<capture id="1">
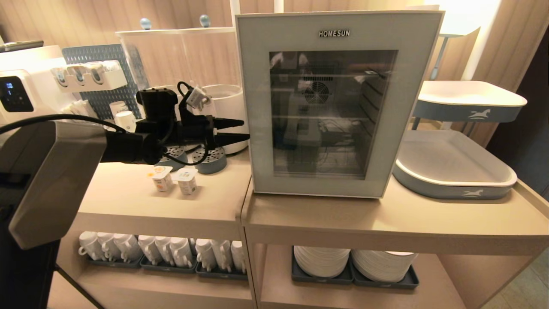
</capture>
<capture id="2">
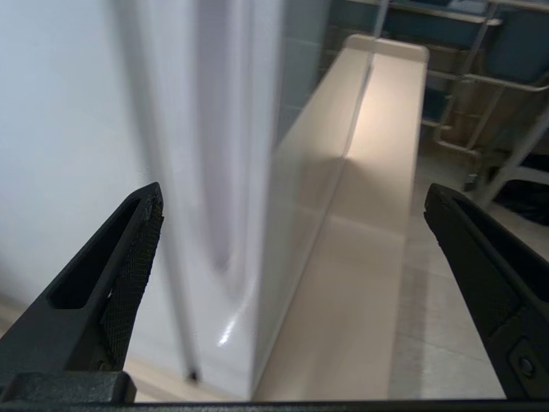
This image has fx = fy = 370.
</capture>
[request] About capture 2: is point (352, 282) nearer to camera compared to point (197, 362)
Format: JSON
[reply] {"result": false}
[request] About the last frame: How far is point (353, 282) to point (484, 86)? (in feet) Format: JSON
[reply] {"result_ft": 6.0}
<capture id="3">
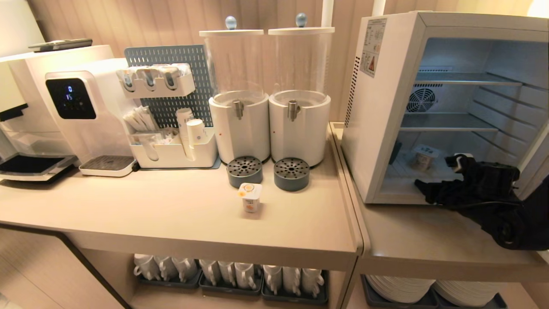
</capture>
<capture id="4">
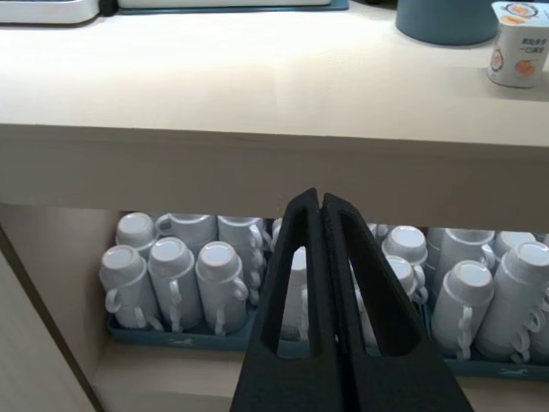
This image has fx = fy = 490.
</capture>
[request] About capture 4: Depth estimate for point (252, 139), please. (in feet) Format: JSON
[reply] {"result_ft": 1.4}
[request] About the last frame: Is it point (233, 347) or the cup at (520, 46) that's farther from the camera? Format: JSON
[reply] {"result": "point (233, 347)"}
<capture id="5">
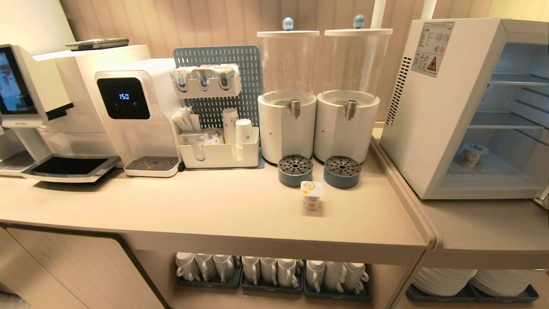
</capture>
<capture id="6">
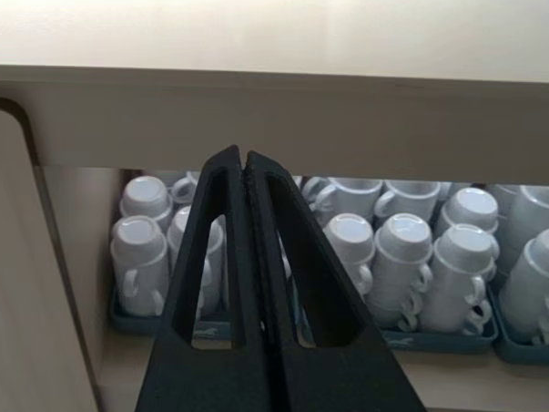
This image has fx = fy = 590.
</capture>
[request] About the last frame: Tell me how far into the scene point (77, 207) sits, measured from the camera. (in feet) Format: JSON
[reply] {"result_ft": 2.0}
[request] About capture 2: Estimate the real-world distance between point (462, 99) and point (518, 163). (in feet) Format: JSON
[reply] {"result_ft": 1.4}
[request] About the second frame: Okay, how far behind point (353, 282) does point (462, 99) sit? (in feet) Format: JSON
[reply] {"result_ft": 5.0}
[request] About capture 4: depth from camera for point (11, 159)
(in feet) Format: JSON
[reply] {"result_ft": 1.6}
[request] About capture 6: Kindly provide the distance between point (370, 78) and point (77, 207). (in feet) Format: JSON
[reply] {"result_ft": 1.1}
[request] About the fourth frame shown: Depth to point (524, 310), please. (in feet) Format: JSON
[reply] {"result_ft": 2.3}
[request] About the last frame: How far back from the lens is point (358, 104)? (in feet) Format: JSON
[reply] {"result_ft": 1.5}
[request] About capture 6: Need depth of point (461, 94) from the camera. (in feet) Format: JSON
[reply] {"result_ft": 1.5}
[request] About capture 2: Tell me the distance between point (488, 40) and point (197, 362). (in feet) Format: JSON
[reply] {"result_ft": 6.0}
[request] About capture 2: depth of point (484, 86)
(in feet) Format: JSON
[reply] {"result_ft": 6.0}
